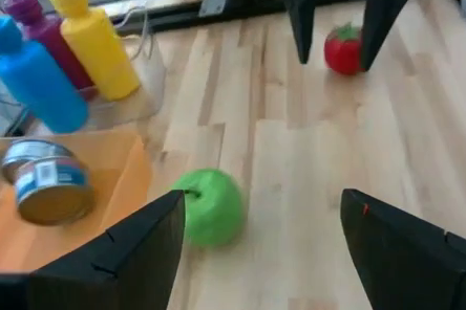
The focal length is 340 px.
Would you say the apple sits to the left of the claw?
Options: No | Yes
Yes

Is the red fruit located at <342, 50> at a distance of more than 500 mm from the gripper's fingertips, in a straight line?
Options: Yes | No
No

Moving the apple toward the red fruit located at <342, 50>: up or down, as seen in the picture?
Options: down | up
up

